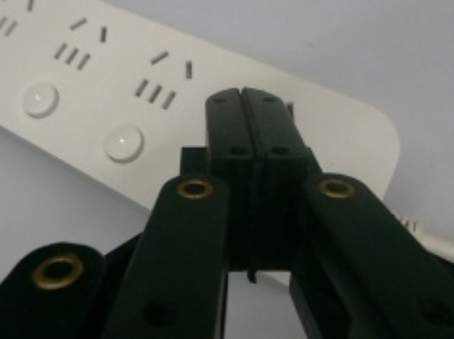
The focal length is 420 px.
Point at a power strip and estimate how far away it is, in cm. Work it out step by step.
Location: (92, 81)
Edges: (124, 194), (185, 35)
Size in pixels = sqrt((185 - 124)^2 + (194 - 35)^2) = 170 px
True size ≈ 6.7 cm
Depth = focal length * true size / size in pixels = 420 * 6.7 / 170 = 16.6 cm
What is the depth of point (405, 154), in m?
0.16
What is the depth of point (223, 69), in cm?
15.6
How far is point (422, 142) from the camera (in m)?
0.16
